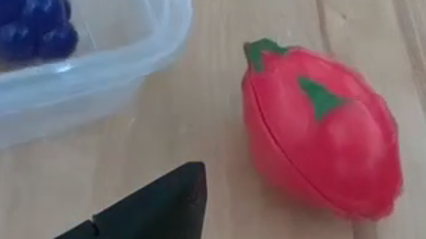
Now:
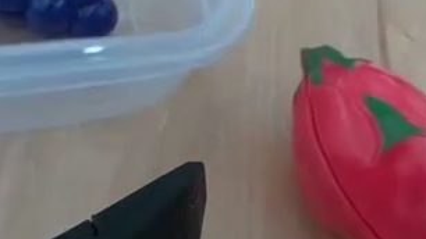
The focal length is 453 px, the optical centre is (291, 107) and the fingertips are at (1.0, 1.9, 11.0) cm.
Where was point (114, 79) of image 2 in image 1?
[80, 93]
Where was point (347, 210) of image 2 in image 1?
[295, 175]
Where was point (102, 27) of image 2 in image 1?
[64, 47]
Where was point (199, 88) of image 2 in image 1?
[159, 87]
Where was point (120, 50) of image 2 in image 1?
[82, 67]
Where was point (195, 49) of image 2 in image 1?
[148, 57]
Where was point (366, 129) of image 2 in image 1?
[302, 106]
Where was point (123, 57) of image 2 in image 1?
[85, 73]
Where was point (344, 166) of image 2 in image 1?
[287, 139]
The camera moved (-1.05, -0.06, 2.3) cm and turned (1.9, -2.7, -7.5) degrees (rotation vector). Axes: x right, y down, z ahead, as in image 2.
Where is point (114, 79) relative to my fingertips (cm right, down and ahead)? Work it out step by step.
In image 1: (80, 93)
Lens distortion: small
Corrected for the turn = (80, 93) rotated by (-1.9, 2.7, 7.5) degrees = (108, 83)
Shift in x = 108 − 114 = -6 px, too small to triangulate
Depth ≈ 10.2 cm
Right of the camera = (x − centre x) × depth ÷ focal length = (114 − 291) × 10.2 ÷ 453 = -4.0 cm
Down from the camera = (y − centre y) × depth ÷ focal length = (79 − 107) × 10.2 ÷ 453 = -0.6 cm
Offset = (right, down, depth) − fingertips = (-4.0, -0.6, 10.2) − (1.0, 1.9, 11.0) = (-5.0, -2.5, -0.8) cm
Would closing now pinch that exact spot? no
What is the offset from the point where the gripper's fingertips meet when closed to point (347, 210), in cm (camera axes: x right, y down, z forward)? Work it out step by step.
In image 1: (295, 175)
Lens distortion: small
Corrected for the turn = (295, 175) rotated by (-1.9, 2.7, 7.5) degrees = (306, 192)
Shift in x = 306 − 347 = -41 px
Pixels from centre = 306 − 291 = 15 px
Depth = (focal length × move right − pixels from centre × move ahead) ÷ shift = (453 × (-1.05) − 15 × 2.3) ÷ (-41) = (-475.65 − 34.5) ÷ (-41) = -510.15 ÷ (-41) = 12.4 cm
Right of the camera = (x − centre x) × depth ÷ focal length = (347 − 291) × 12.4 ÷ 453 = 1.5 cm
Down from the camera = (y − centre y) × depth ÷ focal length = (210 − 107) × 12.4 ÷ 453 = 2.8 cm
Offset = (right, down, depth) − fingertips = (1.5, 2.8, 12.4) − (1.0, 1.9, 11.0) = (0.5, 0.9, 1.4) cm
Would closing now pinch that exact spot? maybe
